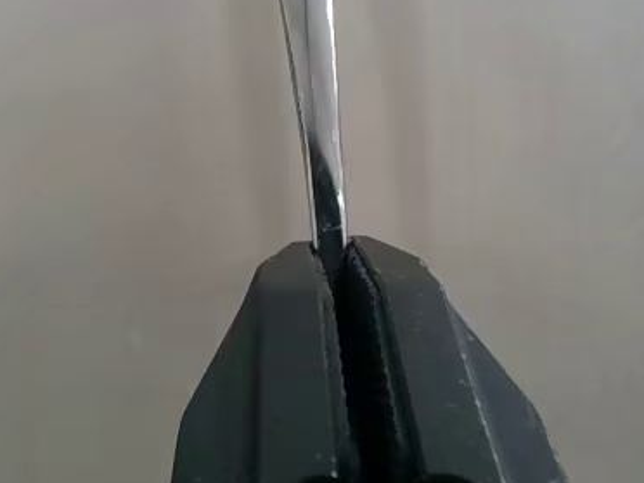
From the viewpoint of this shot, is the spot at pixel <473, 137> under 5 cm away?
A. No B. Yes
A. No
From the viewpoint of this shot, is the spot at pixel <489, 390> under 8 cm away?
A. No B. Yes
B. Yes
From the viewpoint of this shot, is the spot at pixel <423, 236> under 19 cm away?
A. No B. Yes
B. Yes
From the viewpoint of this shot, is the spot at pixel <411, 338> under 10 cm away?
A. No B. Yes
B. Yes
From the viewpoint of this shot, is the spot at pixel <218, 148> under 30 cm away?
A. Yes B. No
A. Yes
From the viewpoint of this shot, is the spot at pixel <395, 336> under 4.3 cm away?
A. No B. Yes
A. No
